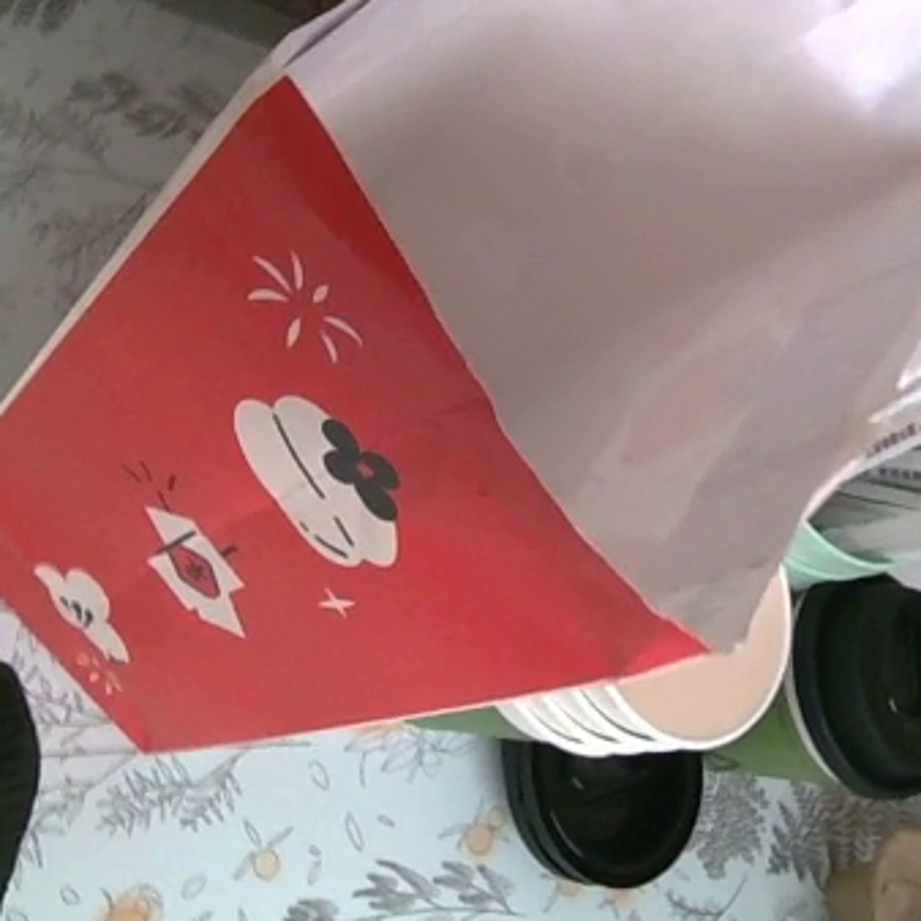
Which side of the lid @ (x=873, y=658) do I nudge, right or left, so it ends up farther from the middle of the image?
Left.

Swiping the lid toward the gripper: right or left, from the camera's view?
Left.

